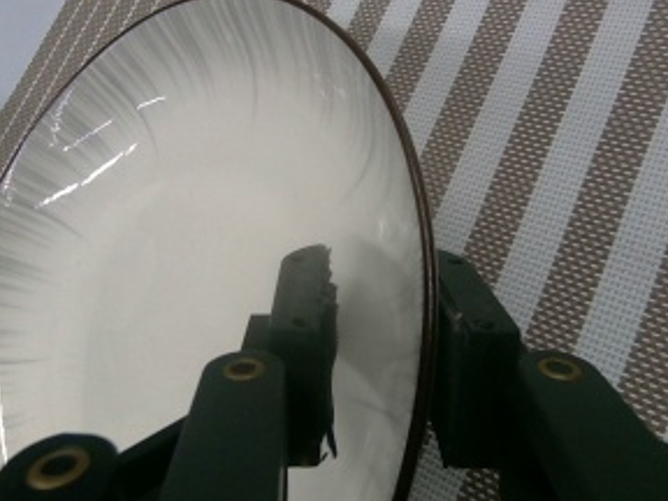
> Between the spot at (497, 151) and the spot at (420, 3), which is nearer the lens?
The spot at (497, 151)
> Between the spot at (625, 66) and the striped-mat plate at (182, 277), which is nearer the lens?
The spot at (625, 66)
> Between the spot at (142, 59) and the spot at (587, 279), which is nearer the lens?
The spot at (587, 279)
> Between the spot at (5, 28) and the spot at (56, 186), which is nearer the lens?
The spot at (56, 186)
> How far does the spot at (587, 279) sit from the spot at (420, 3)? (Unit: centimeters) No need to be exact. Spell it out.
Eleven centimetres
